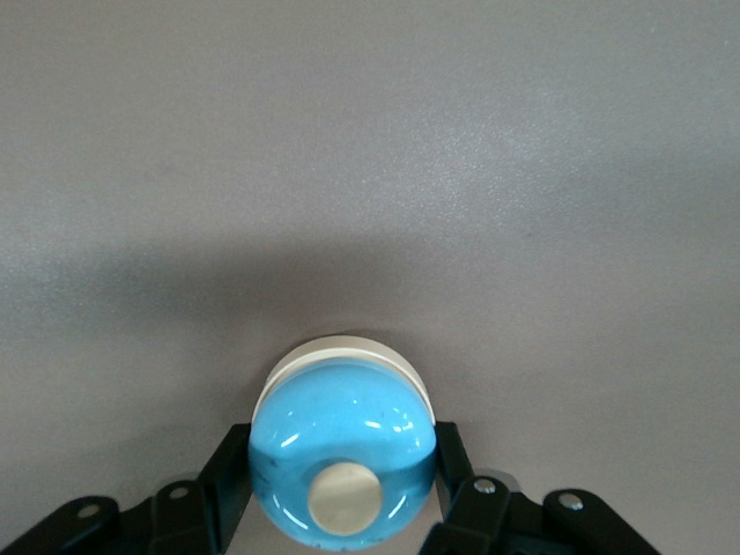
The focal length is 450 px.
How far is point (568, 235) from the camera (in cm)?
15.9
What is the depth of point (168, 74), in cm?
14.6
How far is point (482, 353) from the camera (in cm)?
16.2
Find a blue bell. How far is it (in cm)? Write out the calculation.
Position in the image: (342, 457)
Edge pixels: (250, 435), (435, 451)
Span in pixels = √((435 - 250)² + (451 - 435)²) = 186 px
Physical span ≈ 5.3 cm
Distance from the camera = focal length · physical span / span in pixels = 450 · 5.3 / 186 = 12.8 cm
